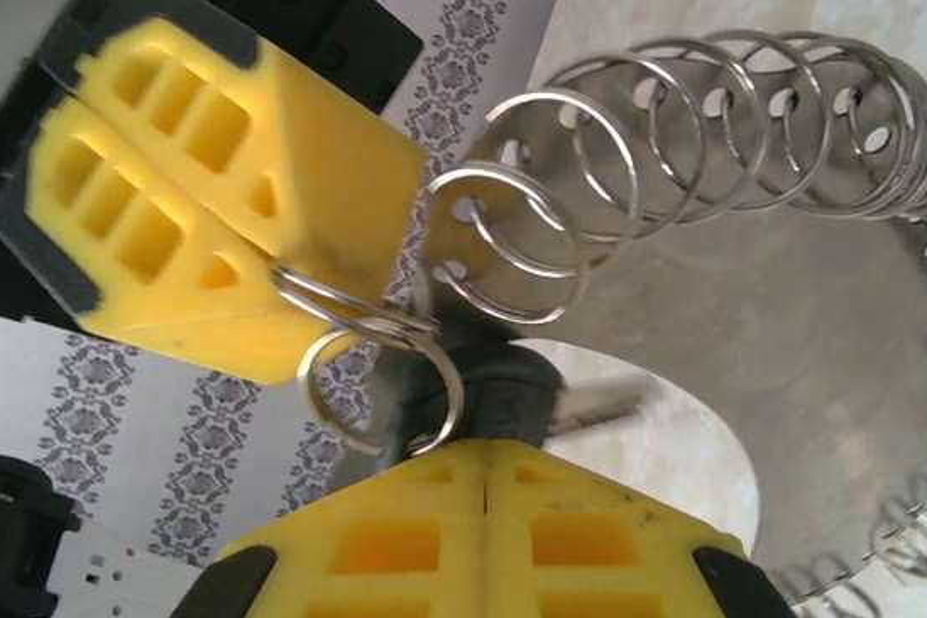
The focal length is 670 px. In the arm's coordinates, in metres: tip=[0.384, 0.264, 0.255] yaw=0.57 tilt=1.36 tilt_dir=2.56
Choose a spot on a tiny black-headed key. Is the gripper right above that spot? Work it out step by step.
Tiny black-headed key: pixel (496, 395)
Where the gripper would land: (488, 473)
Gap right in the image ≈ 0.009 m
Gap up in the image ≈ 0.007 m
Image right, in the arm's axes = (cos(yaw), sin(yaw)) = (cos(0.57), sin(0.57)) = (0.842, 0.540)
Image up, in the arm's axes = (-sin(yaw), cos(yaw)) = (-0.540, 0.842)
Move = gap right · image right + gap up · image up = 0.009 · (0.842, 0.540) + 0.007 · (-0.540, 0.842) = (0.004, 0.011) m
Goal = tip + move = (0.384, 0.264) + (0.004, 0.011) = (0.388, 0.275) m
Distance to move = √(0.004² + 0.011²) = 0.012 m
Lined up (within 0.02 m)? 0.012 < 0.02, so yes
